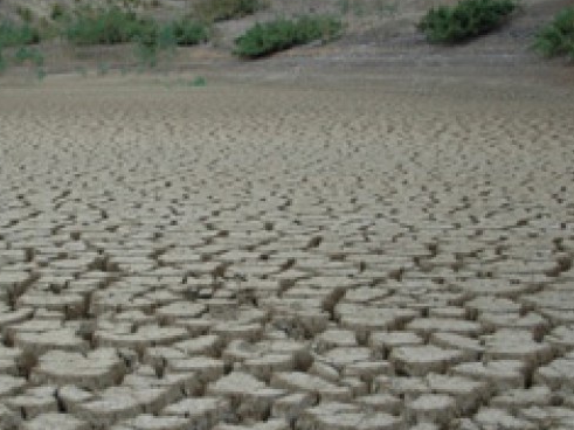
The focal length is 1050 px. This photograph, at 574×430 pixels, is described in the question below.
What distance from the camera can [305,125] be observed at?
410 inches

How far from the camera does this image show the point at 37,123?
1113 centimetres

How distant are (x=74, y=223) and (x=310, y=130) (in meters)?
5.02

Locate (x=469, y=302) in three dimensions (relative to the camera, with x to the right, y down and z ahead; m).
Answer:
(0.62, 0.30, 3.70)

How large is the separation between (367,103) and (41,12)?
29.3m

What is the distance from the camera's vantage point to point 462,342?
319 cm

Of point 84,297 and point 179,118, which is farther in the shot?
point 179,118

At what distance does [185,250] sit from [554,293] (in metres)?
1.53

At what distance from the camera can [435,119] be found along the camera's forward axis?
10.8 m

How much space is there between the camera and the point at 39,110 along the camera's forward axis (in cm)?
1307

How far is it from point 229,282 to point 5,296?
840 millimetres

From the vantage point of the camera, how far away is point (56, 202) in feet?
19.0

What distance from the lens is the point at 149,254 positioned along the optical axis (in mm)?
4435

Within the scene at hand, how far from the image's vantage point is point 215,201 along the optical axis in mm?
5878

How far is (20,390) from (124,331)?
602 mm

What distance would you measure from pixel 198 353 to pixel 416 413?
0.73 m

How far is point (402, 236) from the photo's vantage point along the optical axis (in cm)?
488

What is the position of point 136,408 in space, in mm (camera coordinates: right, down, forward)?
(-373, 481, 2577)

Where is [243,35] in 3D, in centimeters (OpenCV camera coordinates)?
(-100, -409, 2423)

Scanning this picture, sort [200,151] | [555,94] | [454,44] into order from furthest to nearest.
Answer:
[454,44] > [555,94] > [200,151]

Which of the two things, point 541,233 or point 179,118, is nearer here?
point 541,233

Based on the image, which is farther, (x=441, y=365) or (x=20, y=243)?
(x=20, y=243)

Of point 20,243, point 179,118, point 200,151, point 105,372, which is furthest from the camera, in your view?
point 179,118
